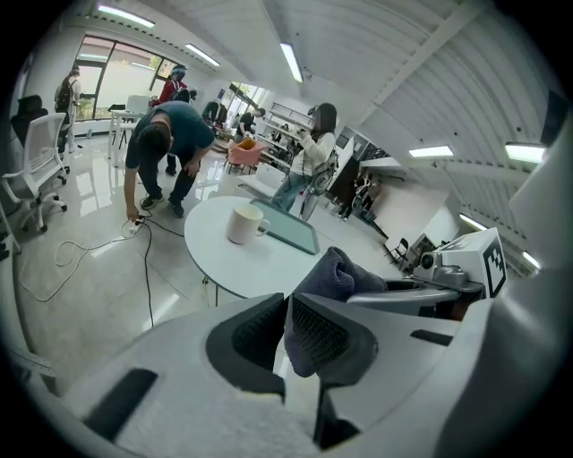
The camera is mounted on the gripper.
viewer distance to the cloth at pixel x=336, y=278: 10.6 cm
camera range to the spot at x=320, y=168: 106.1 cm
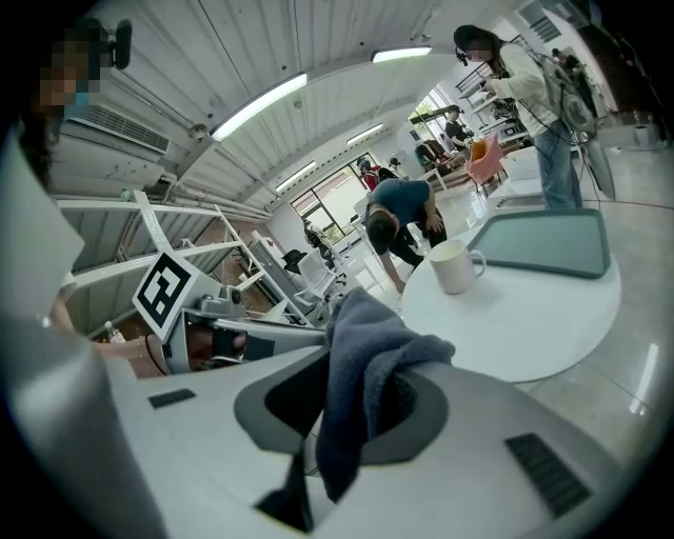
viewer distance to the spot at x=449, y=163: 386.6 cm
camera range to the spot at x=357, y=303: 11.1 cm
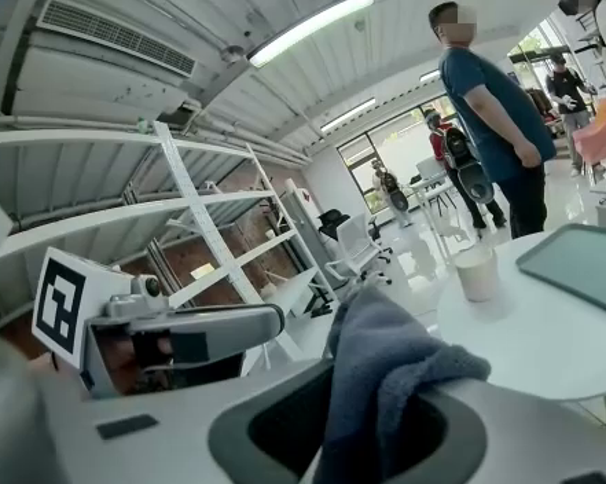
viewer distance to the mug at pixel x=472, y=275: 31.2 cm
camera range to the spot at x=477, y=215: 177.0 cm
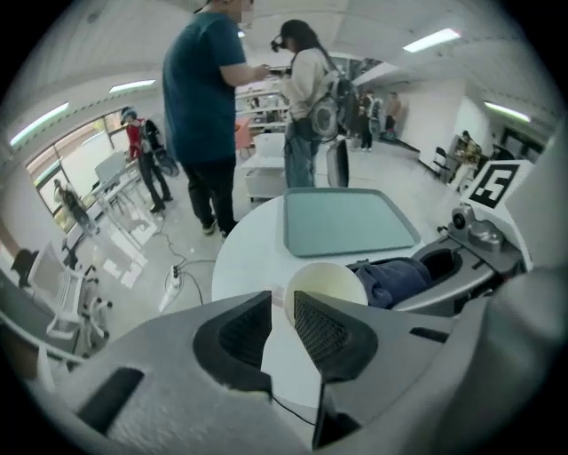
viewer distance to the spot at x=245, y=306: 8.1 cm
camera range to the spot at x=240, y=285: 21.6 cm
